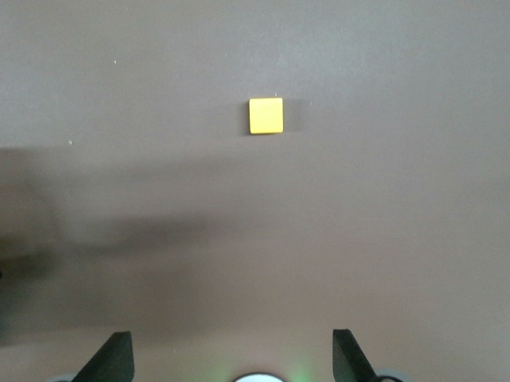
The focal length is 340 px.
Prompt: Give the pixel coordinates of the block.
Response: (265, 115)

